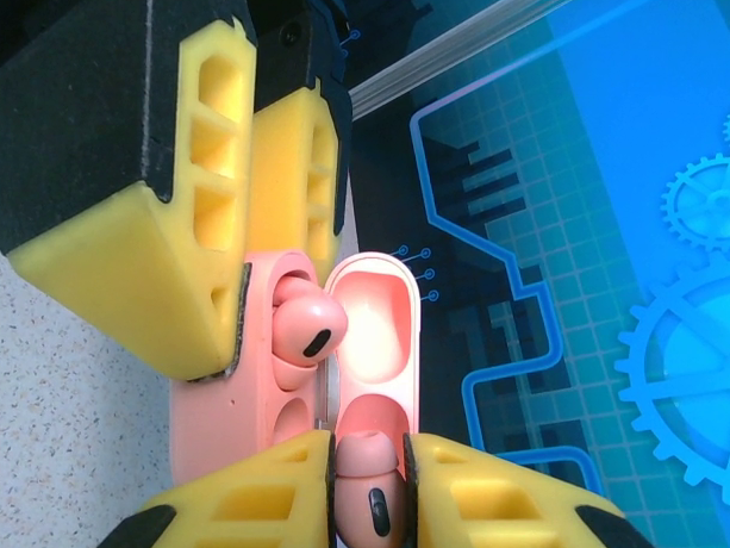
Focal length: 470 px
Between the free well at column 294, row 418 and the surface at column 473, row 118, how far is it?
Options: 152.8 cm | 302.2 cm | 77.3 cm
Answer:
77.3 cm
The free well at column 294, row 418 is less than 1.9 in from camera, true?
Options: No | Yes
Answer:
No
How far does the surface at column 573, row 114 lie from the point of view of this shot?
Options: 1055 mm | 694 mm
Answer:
694 mm
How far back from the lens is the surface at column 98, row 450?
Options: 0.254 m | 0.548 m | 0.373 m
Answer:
0.373 m
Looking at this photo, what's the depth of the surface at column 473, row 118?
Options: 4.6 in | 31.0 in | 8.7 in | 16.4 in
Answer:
31.0 in
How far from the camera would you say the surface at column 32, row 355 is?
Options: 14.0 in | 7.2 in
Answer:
14.0 in
